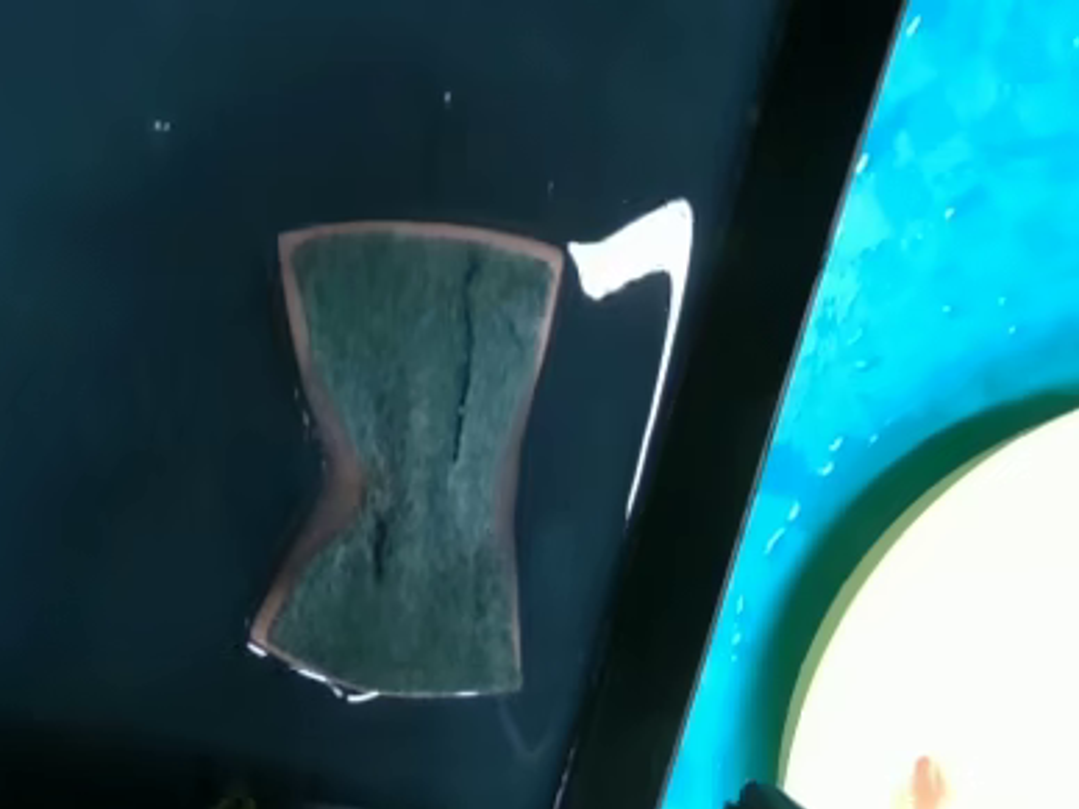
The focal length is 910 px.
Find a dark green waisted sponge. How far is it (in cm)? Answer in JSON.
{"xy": [407, 457], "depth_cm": 17.7}
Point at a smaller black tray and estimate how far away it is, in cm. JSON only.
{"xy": [18, 332], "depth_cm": 17.9}
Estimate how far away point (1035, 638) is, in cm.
22.7
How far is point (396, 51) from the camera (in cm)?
18.0
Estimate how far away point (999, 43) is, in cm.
19.9
